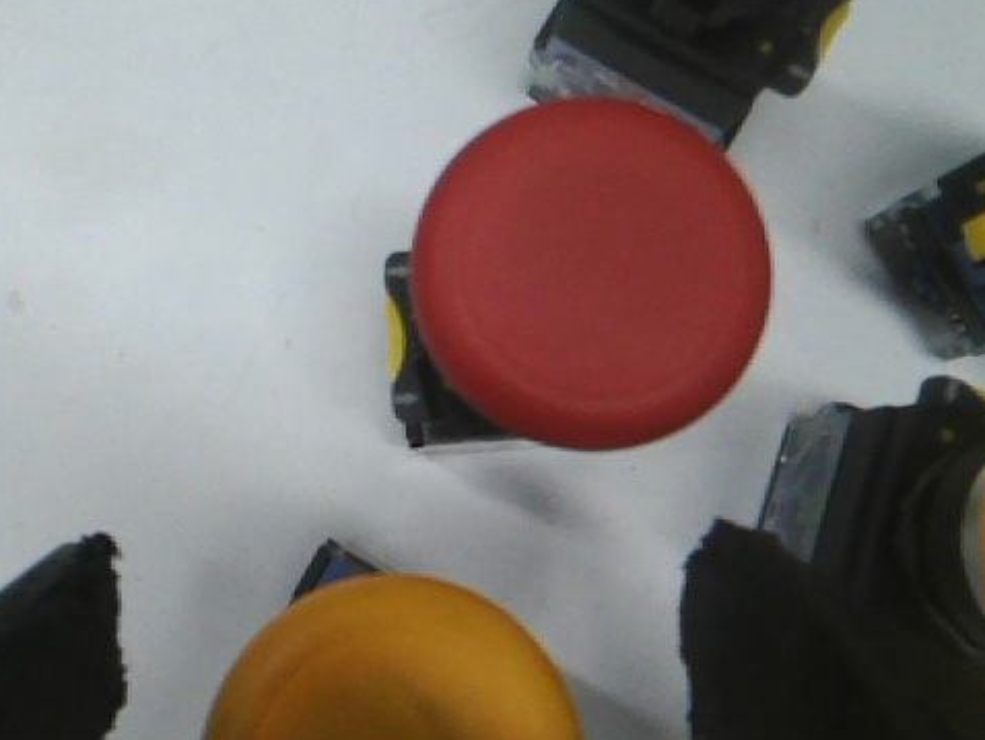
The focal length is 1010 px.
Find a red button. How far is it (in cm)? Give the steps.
Pixel: (592, 277)
Endpoints: (413, 274), (769, 274)
Span in pixels = 769 − 413 = 356 px
Physical span ≈ 3.7 cm
Depth = focal length × physical span ÷ span in pixels = 1010 × 3.7 ÷ 356 = 10.5 cm
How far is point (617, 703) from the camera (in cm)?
17.1
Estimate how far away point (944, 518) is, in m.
0.122
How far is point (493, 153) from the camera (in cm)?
10.6
